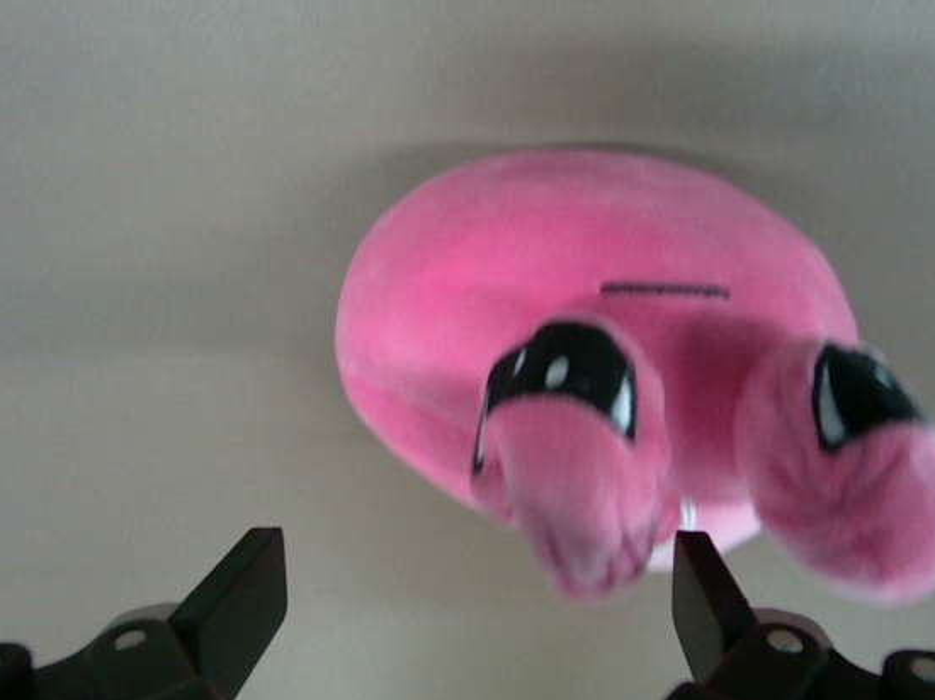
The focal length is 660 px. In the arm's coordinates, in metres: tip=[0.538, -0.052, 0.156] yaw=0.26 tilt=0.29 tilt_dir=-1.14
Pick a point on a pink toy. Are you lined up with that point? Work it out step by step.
Pink toy: at (592, 338)
Going straight down, the gripper lands at: (479, 458)
Error right in the image ≈ 0.030 m
Error up in the image ≈ 0.055 m
Image right, in the arm's axes = (cos(yaw), sin(yaw)) = (cos(0.26), sin(0.26)) = (0.966, 0.257)
Image up, in the arm's axes = (-sin(yaw), cos(yaw)) = (-0.257, 0.966)
Move = error right × image right + error up × image up = 0.030 × (0.966, 0.257) + 0.055 × (-0.257, 0.966) = (0.015, 0.061) m
New position = tip + move = (0.538, -0.052) + (0.015, 0.061) = (0.553, 0.009) m
Distance to move = √(0.015² + 0.061²) = 0.063 m
Lined up (within 0.02 m)? 0.063 ≥ 0.02, so no
